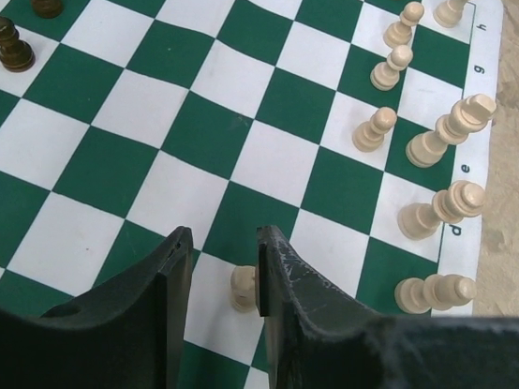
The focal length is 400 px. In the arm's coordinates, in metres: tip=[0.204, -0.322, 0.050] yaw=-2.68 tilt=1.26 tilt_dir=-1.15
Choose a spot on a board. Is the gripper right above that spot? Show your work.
Board: at (179, 116)
Spot straight below the gripper: (223, 257)
Error right in the image ≈ -0.025 m
Error up in the image ≈ 0.071 m
Image right, in the arm's axes = (cos(yaw), sin(yaw)) = (cos(-2.68), sin(-2.68)) = (-0.895, -0.445)
Image up, in the arm's axes = (-sin(yaw), cos(yaw)) = (0.445, -0.895)
Move = error right · image right + error up · image up = -0.025 · (-0.895, -0.445) + 0.071 · (0.445, -0.895) = (0.054, -0.052) m
New position = tip + move = (0.204, -0.322) + (0.054, -0.052) = (0.258, -0.374) m
Length of the move = √(0.054² + (-0.052)²) = 0.075 m
Lined up (within 0.02 m)? 0.075 ≥ 0.02, so no
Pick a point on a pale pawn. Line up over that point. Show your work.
Pale pawn: at (369, 131)
Spot straight below the gripper: (223, 257)
Error right in the image ≈ 0.072 m
Error up in the image ≈ 0.064 m
Image right, in the arm's axes = (cos(yaw), sin(yaw)) = (cos(-2.68), sin(-2.68)) = (-0.895, -0.445)
Image up, in the arm's axes = (-sin(yaw), cos(yaw)) = (0.445, -0.895)
Move = error right · image right + error up · image up = 0.072 · (-0.895, -0.445) + 0.064 · (0.445, -0.895) = (-0.036, -0.089) m
New position = tip + move = (0.204, -0.322) + (-0.036, -0.089) = (0.168, -0.411) m
Length of the move = √((-0.036)² + (-0.089)²) = 0.096 m
Lined up before moving (within 0.02 m)? 0.096 ≥ 0.02, so no
